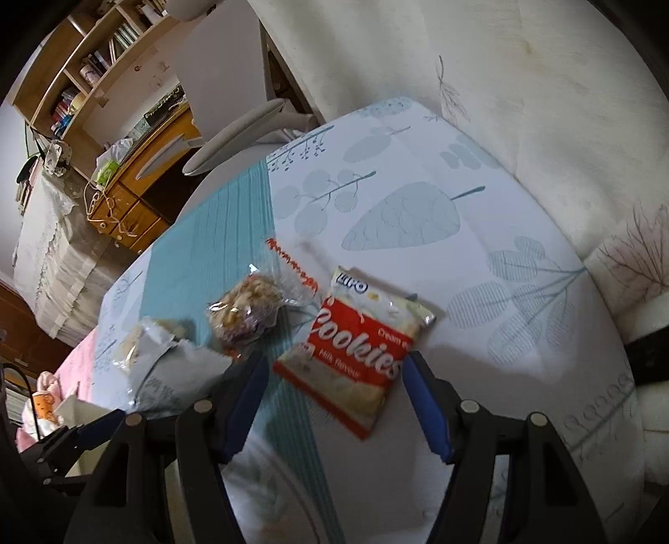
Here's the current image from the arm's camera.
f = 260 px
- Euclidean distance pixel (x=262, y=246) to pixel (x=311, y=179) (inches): 3.2
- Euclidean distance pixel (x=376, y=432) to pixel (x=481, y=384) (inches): 2.4
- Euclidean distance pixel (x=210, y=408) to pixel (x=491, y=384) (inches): 5.2
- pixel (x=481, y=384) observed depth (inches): 4.5
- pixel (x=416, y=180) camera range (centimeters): 18.5
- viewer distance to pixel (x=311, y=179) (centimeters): 23.1
